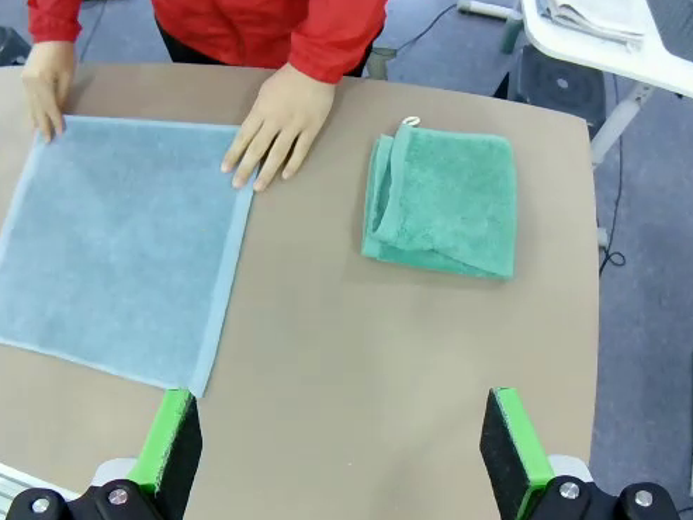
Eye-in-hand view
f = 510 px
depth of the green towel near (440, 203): 56.6 centimetres.
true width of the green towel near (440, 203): 17.6 centimetres.
